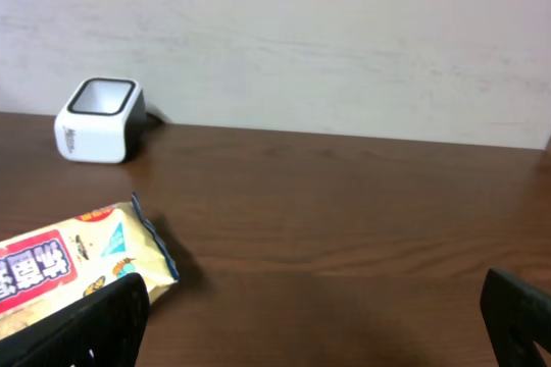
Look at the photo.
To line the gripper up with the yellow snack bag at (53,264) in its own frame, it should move 7.1 inches left and 3.0 inches down.
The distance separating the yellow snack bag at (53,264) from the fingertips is 8.9 inches.
